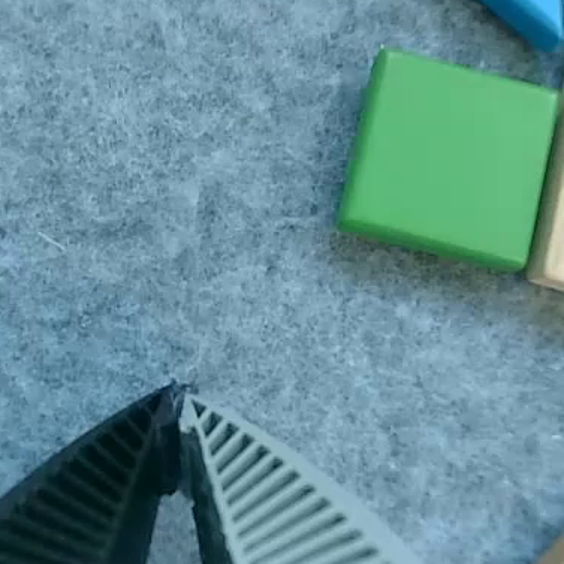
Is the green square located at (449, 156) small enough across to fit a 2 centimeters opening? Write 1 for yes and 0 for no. 0
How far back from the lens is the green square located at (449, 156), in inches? 4.9 inches.
